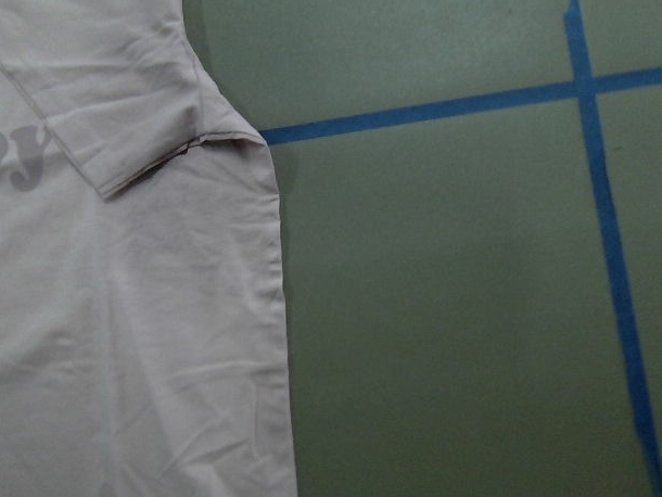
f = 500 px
In this image, the depth of pixel (64, 340) is roughly 0.306 metres.
The estimated depth of pixel (513, 392) from the camera is 0.275 metres.
The distance between the lens and pixel (165, 404) is 0.296 metres.
